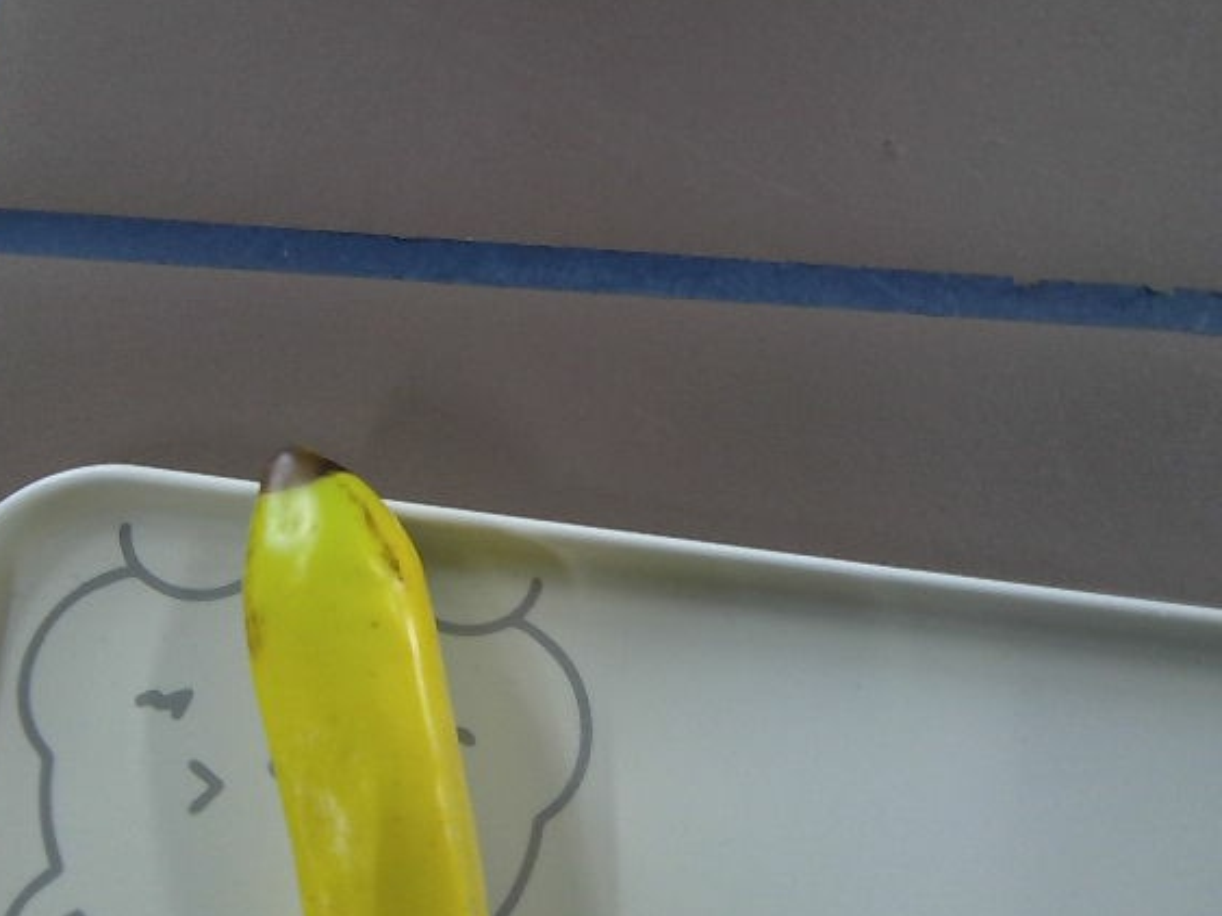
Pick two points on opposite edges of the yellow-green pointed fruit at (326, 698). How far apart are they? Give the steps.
True span ≈ 3.1 cm
Edges: (262, 711), (443, 676)
Span in pixels = √((443 - 262)² + (711 - 676)²) = 184 px
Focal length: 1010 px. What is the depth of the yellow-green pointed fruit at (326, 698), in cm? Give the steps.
Distance = focal length · true span / span in pixels = 1010 · 3.1 / 184 = 17.0 cm
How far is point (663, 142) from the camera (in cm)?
22.3
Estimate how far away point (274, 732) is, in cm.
17.0
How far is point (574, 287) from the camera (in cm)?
21.8
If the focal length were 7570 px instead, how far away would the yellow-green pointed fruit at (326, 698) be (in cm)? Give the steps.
Distance = focal length · true span / span in pixels = 7570 · 3.1 / 184 = 127.5 cm
